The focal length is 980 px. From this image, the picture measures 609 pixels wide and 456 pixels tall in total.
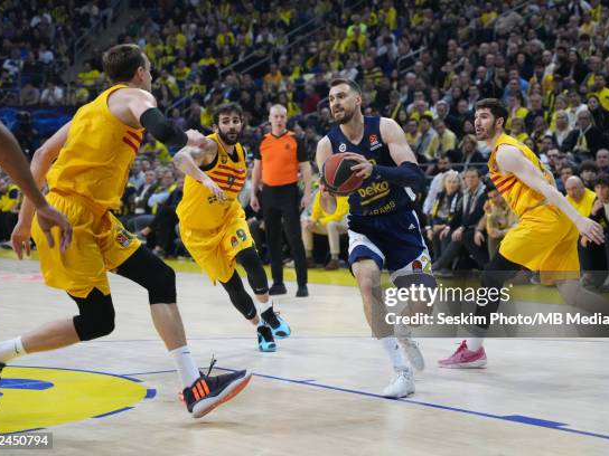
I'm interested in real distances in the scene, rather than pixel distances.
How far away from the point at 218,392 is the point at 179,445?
20.1 inches

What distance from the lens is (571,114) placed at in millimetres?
13534

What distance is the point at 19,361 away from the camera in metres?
7.03

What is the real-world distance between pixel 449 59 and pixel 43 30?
13943mm

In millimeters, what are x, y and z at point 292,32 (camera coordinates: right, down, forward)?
(-279, -4635, 23299)

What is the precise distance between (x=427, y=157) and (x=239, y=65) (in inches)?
374

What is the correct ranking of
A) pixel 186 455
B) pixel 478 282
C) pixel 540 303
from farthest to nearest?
pixel 478 282
pixel 540 303
pixel 186 455

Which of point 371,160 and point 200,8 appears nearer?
point 371,160

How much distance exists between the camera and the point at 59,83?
80.8 feet

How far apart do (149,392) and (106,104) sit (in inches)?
70.5

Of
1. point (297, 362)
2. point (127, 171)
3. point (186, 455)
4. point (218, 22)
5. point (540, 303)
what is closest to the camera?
point (186, 455)

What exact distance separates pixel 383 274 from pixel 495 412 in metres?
7.94

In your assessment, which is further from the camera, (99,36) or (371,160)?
(99,36)

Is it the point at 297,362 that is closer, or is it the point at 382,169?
the point at 382,169

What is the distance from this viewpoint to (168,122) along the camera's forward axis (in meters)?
4.77

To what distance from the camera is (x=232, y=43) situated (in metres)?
24.1

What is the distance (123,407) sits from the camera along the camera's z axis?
5475 millimetres

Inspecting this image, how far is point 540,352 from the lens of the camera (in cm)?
747

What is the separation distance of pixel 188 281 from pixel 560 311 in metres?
5.47

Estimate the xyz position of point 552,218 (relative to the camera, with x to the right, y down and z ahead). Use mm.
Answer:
(1730, -66, 6842)

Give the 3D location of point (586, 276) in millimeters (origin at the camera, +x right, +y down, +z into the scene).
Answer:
(3152, 545, 10974)

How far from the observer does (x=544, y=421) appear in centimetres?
506

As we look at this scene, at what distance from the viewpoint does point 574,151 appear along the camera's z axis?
12.7m
